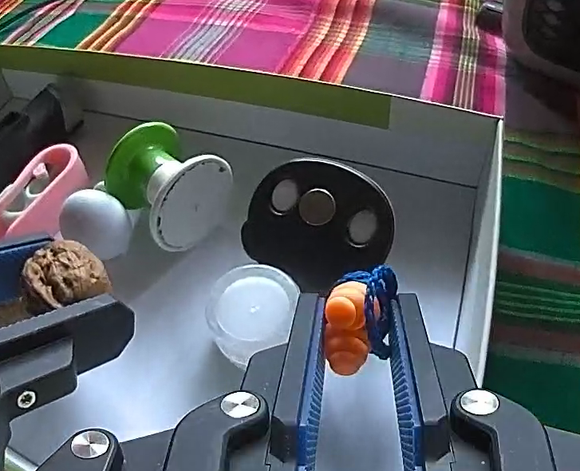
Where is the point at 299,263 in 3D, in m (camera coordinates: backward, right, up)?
(-0.144, 0.003, -0.008)

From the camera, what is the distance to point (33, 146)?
0.18m

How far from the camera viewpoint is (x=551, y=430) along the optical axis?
7.1 centimetres

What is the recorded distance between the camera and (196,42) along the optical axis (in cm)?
24.2

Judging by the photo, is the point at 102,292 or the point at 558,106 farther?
the point at 558,106

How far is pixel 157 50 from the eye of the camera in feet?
0.79

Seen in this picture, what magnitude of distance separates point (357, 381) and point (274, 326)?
0.097 feet

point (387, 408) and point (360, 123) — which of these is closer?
point (387, 408)

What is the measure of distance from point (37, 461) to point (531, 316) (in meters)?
0.16

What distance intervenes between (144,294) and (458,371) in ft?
0.34

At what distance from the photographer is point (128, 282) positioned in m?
0.16

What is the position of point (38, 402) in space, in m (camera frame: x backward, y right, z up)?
(-0.094, -0.056, -0.037)

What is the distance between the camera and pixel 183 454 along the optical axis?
0.07 m

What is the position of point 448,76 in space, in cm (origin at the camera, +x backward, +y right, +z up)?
(-21.5, 7.4, 7.5)

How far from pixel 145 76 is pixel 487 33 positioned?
0.18 meters

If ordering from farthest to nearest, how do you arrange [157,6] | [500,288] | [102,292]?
[157,6], [500,288], [102,292]

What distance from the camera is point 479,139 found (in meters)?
0.15

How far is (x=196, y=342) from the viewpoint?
0.476 ft

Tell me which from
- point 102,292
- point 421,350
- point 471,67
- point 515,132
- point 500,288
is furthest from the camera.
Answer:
point 471,67

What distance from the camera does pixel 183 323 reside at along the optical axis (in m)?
0.15

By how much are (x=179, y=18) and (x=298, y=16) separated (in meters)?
0.07

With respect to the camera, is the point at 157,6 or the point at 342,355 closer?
the point at 342,355

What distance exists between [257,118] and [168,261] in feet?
0.20
